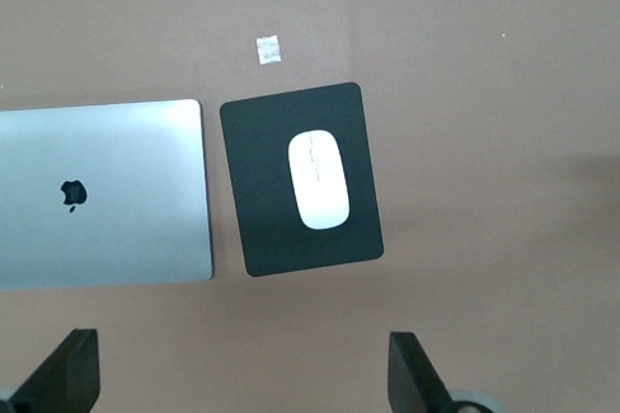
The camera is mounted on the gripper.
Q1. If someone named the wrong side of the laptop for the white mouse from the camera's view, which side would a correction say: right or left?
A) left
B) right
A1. B)

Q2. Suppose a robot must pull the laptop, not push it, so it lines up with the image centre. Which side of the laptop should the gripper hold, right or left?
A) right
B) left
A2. A)

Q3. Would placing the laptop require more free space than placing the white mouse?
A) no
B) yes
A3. B)

